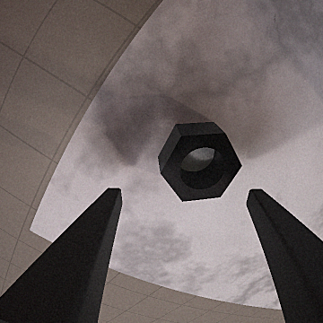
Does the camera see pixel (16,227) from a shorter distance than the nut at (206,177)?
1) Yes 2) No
2
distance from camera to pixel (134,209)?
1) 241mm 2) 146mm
2
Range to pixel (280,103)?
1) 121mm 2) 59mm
1
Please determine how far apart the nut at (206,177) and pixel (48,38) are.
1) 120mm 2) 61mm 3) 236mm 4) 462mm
1
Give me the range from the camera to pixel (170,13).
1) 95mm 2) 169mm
1
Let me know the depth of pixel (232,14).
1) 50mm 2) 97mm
2
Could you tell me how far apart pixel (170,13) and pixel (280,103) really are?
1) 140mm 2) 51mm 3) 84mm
3
